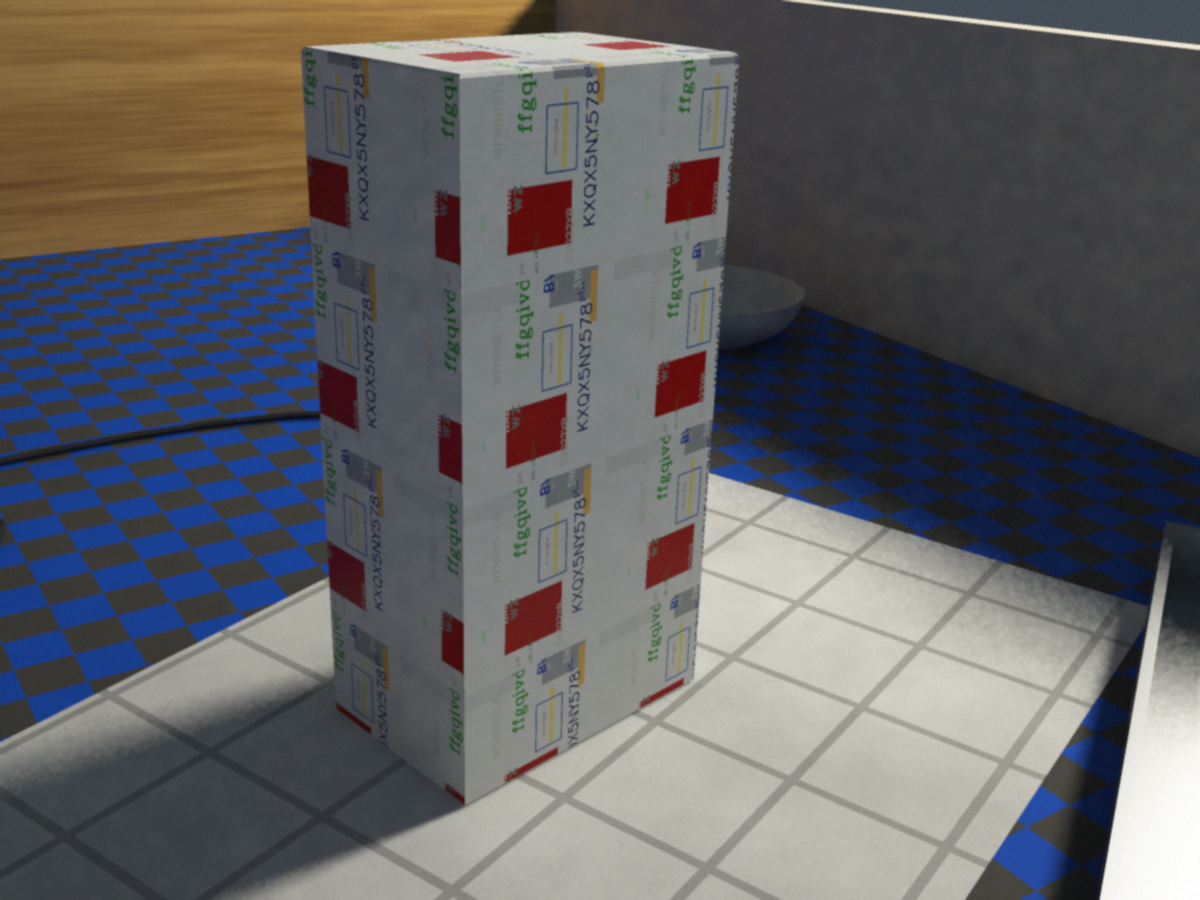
From where this photo was taken, how far away is the box near (514, 381)? I need it in cm.
~29.9 cm
how far the box near (514, 381) from the spot at (815, 872)
I need it in cm.
~13.9 cm
I want to know how far the spot at (17, 821) is from the spot at (362, 225). I need it in cm.
~17.1 cm
Is the spot at (1199, 199) farther from the camera than the spot at (362, 225), or is it the other way around?
the spot at (1199, 199)
Does the spot at (1064, 447) appear deeper in the image than the spot at (448, 175)?
yes
